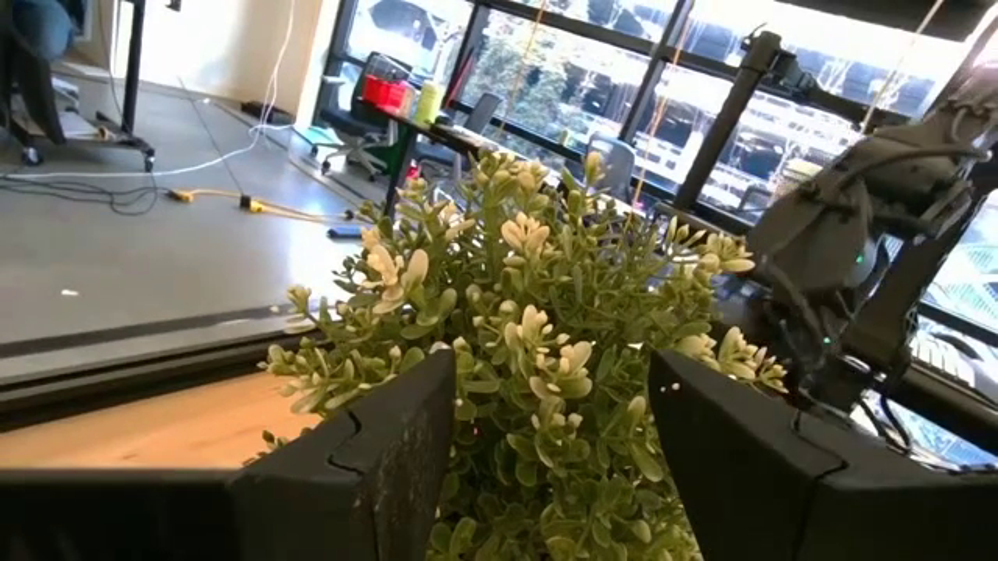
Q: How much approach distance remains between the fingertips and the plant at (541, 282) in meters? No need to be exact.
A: 0.04 m
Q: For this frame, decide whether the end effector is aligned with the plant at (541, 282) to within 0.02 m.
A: yes
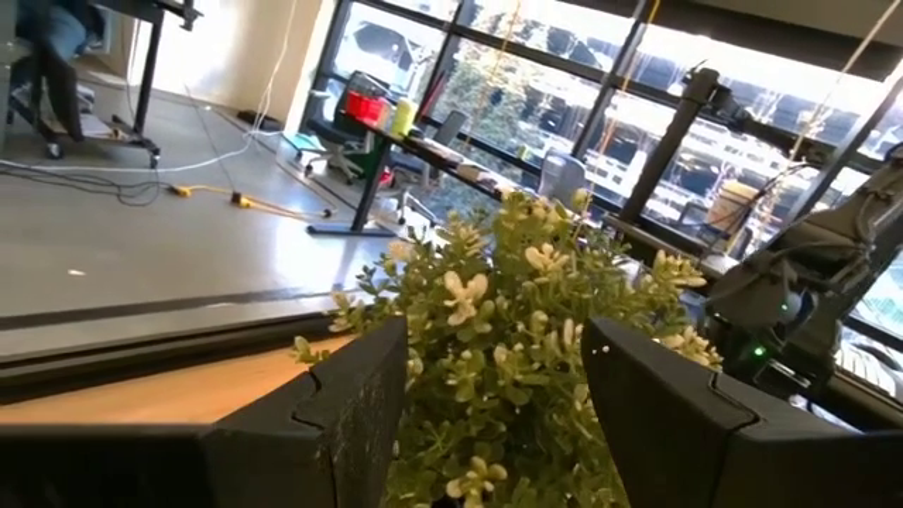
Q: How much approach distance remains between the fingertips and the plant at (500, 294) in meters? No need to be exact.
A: 0.06 m
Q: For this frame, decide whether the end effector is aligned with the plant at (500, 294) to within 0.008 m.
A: no
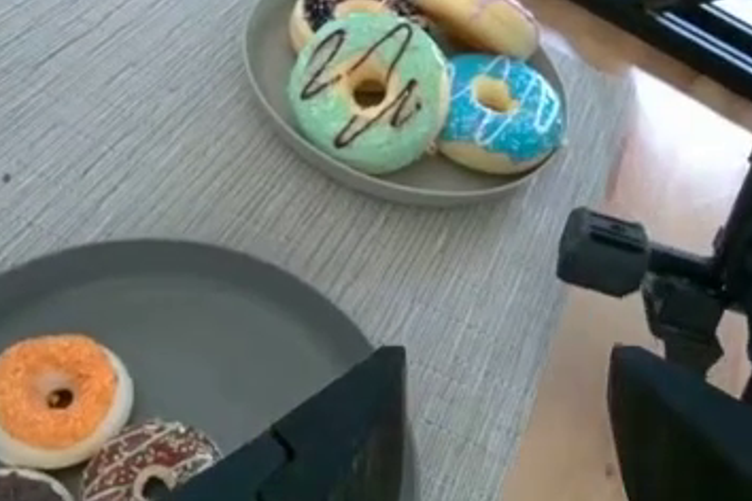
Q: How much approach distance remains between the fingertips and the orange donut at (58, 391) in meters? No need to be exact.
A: 0.13 m
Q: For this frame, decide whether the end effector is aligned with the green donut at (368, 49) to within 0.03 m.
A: no
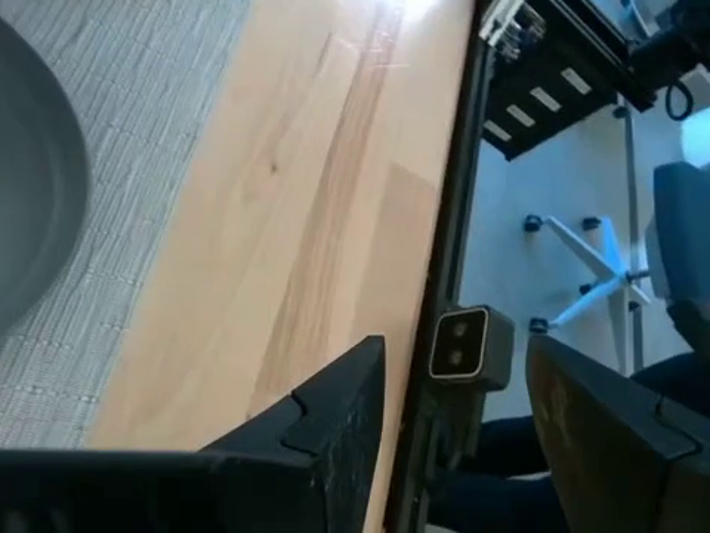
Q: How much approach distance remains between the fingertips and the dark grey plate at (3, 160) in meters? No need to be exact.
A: 0.12 m
